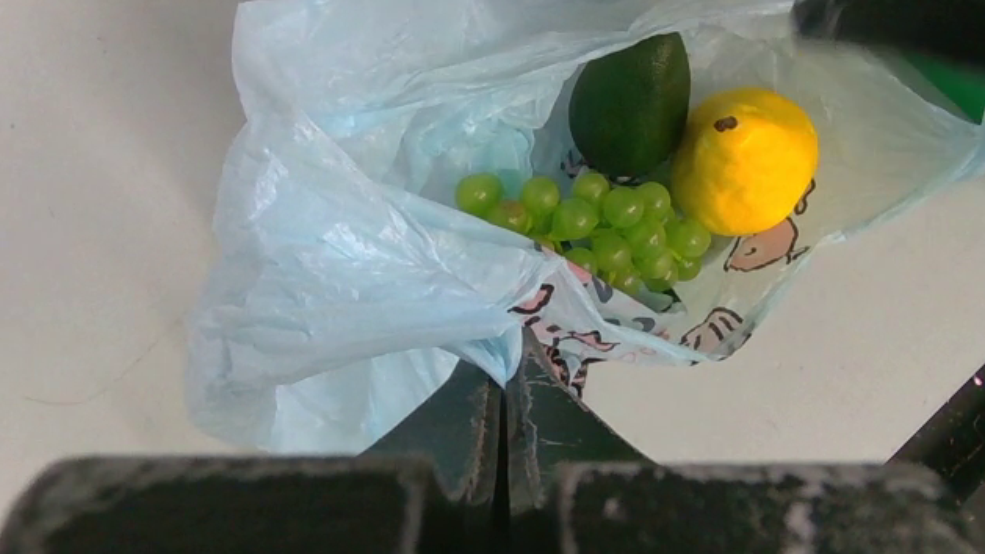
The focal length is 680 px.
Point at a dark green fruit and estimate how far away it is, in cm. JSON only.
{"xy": [630, 105], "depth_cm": 31.1}
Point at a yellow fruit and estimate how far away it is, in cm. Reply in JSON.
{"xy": [743, 160], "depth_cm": 30.4}
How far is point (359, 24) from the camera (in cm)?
21.0
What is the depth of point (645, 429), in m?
0.351
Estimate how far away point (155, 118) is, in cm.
41.4
